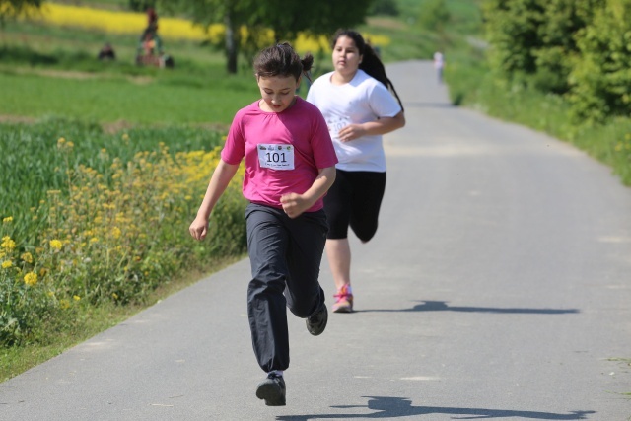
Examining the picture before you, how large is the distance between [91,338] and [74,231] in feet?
6.46

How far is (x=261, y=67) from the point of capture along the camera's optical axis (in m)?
6.05

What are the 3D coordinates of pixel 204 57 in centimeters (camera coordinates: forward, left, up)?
(7938, 680, 937)

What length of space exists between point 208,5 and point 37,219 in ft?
163

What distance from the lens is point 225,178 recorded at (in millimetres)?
6488

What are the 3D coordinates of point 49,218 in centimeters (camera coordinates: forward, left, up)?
(972, 199, -6)

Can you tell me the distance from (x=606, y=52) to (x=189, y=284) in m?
16.6

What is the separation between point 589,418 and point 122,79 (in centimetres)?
4506

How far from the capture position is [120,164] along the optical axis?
42.5 feet

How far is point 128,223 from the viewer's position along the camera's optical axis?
406 inches

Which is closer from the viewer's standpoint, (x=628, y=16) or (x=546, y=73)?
(x=628, y=16)

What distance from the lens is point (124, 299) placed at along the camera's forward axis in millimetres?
9477

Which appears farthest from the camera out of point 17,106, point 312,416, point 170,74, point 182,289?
point 170,74

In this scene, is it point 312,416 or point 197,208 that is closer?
point 312,416

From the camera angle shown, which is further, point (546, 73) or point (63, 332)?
point (546, 73)

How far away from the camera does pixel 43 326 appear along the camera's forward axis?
8.03m

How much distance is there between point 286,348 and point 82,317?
2945 mm

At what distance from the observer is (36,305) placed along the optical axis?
808cm

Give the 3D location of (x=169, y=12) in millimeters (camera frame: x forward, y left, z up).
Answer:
(61531, 6960, 9420)

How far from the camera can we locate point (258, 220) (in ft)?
20.4

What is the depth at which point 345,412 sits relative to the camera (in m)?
6.12

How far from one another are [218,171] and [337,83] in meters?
2.62

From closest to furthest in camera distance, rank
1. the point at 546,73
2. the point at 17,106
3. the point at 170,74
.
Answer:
the point at 17,106
the point at 546,73
the point at 170,74
